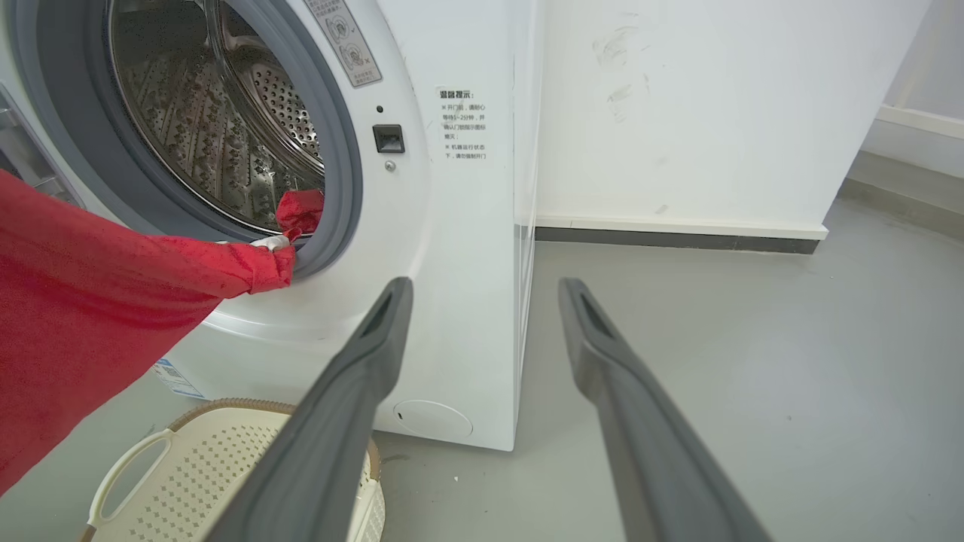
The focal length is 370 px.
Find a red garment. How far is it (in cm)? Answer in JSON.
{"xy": [303, 202], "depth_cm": 46.1}
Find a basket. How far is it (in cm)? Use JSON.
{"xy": [219, 437], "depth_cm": 50.6}
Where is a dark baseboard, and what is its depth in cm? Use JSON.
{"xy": [547, 234], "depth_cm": 99.9}
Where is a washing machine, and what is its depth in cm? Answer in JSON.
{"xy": [192, 108], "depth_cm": 58.0}
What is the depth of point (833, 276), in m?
0.802
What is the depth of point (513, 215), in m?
0.294
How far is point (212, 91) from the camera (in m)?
0.623
